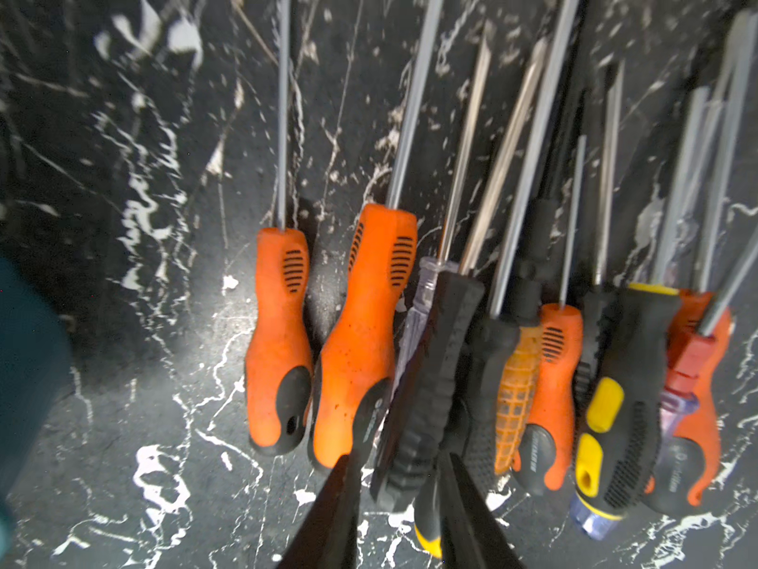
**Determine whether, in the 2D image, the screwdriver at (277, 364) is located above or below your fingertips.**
Above

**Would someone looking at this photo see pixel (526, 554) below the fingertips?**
Yes

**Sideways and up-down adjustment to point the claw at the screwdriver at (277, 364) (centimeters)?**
Left by 4.5 cm, up by 1.5 cm

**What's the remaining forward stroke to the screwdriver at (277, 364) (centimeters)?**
2.7 cm

